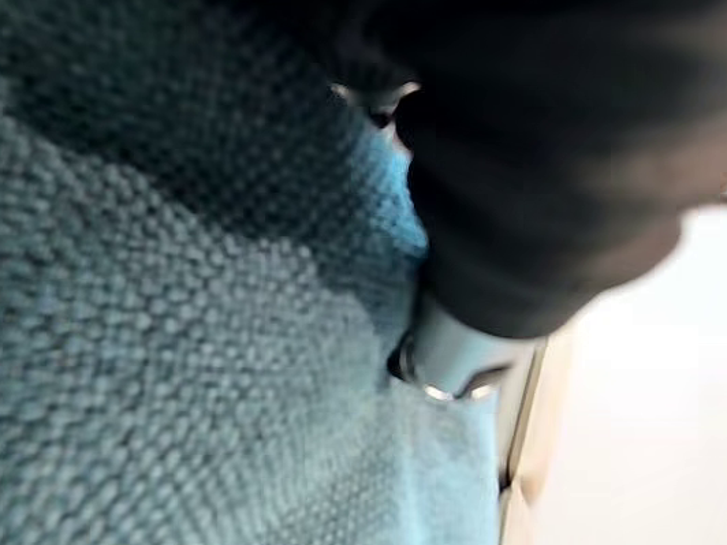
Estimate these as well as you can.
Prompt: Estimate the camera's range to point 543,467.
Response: About 86.3 cm

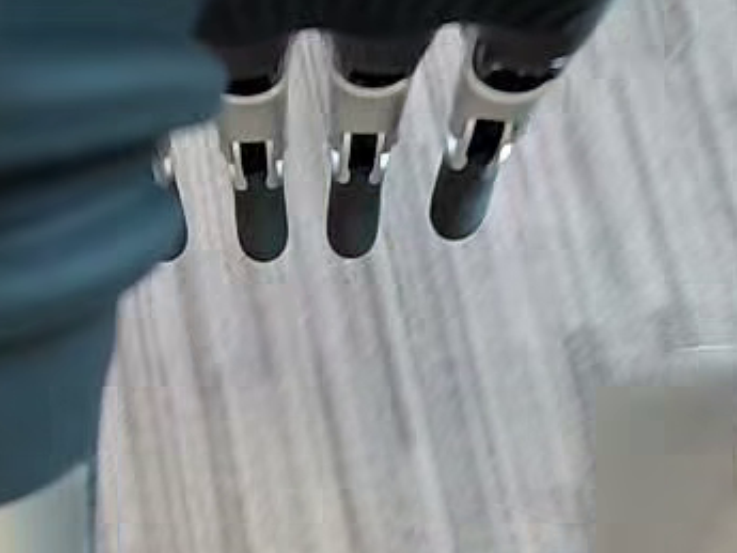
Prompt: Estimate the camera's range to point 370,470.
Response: About 60.7 cm

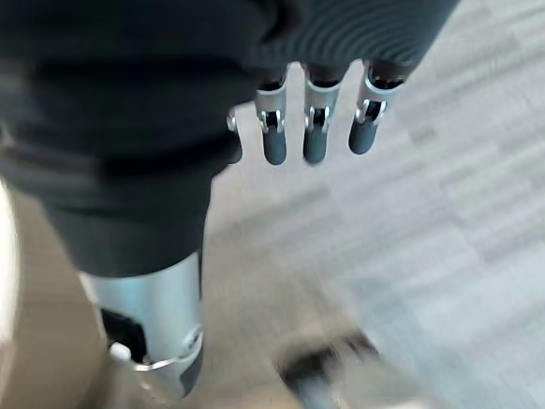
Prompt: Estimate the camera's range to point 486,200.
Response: About 64.4 cm

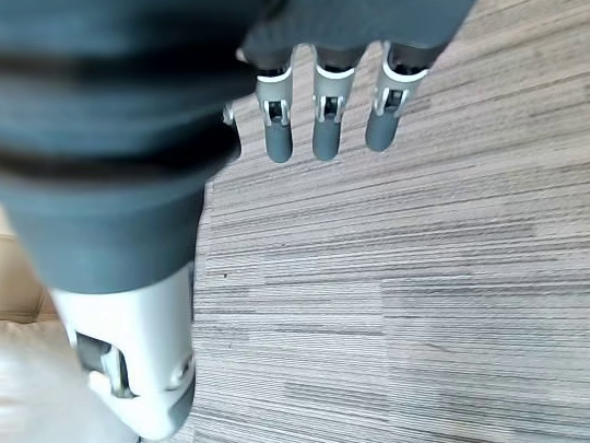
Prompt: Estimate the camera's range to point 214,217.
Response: About 89.4 cm

